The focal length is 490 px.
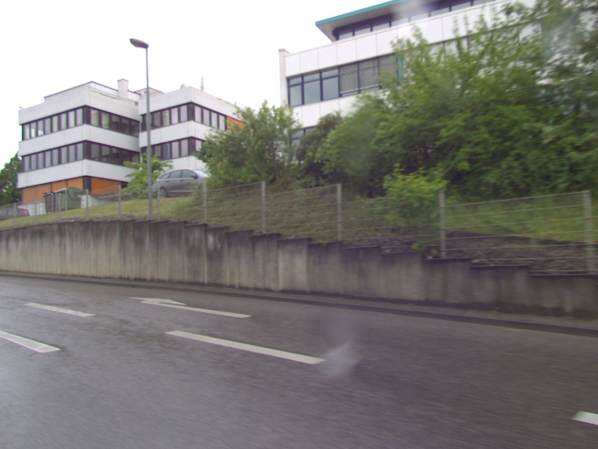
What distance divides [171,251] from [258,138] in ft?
15.7

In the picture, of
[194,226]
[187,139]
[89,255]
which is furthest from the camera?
[187,139]

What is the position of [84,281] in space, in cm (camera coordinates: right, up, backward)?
(-766, -197, -1770)

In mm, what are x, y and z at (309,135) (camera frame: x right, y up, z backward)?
(325, 2652, -15028)

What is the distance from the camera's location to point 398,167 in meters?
12.0

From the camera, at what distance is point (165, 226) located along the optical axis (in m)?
15.4

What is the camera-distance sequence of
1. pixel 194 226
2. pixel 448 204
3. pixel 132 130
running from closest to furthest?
pixel 448 204 < pixel 194 226 < pixel 132 130

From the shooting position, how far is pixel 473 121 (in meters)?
11.3

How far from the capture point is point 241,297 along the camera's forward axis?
39.5 feet

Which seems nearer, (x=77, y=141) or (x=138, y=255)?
(x=138, y=255)

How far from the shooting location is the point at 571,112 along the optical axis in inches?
436

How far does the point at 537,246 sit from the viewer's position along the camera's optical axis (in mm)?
8575

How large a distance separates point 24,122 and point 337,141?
47772 millimetres

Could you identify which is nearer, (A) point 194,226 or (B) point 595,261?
(B) point 595,261

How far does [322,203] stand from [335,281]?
10.0 feet

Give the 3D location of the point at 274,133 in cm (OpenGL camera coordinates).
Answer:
(-83, 302, -1675)

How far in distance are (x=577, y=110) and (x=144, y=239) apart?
1291 centimetres

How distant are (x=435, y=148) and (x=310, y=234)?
518cm

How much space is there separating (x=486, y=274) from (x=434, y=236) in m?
1.43

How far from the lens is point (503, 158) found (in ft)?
37.2

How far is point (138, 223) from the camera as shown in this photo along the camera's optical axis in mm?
16461

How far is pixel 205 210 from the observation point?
15963 mm

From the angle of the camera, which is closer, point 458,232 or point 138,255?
point 458,232
